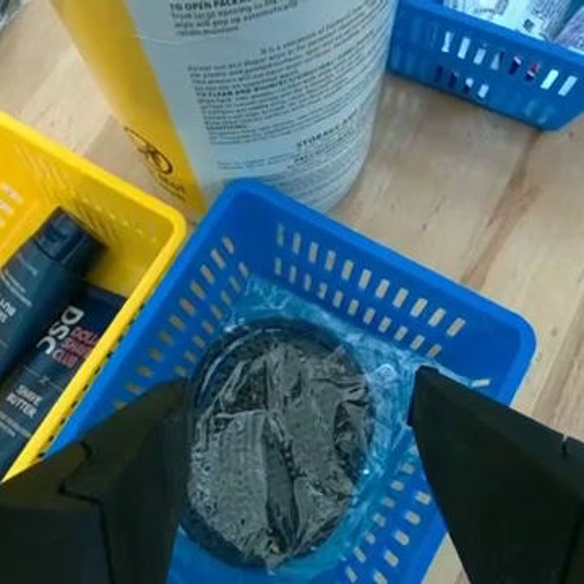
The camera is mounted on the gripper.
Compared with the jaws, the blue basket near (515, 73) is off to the right.
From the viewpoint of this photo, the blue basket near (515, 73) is 21 cm away.
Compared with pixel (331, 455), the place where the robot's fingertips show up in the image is higher.
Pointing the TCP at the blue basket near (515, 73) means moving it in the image up.
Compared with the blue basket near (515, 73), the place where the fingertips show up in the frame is lower.
